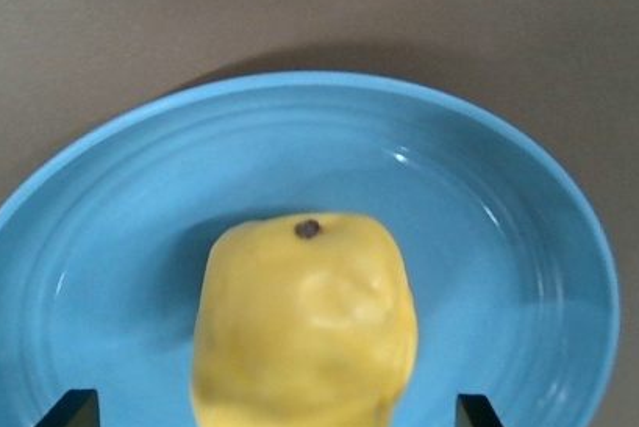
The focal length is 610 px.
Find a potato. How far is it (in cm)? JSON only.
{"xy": [305, 349], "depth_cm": 14.1}
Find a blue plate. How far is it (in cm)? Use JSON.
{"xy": [506, 263], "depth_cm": 19.4}
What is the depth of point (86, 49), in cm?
15.8
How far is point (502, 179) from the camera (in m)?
0.18
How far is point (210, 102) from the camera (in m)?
0.15
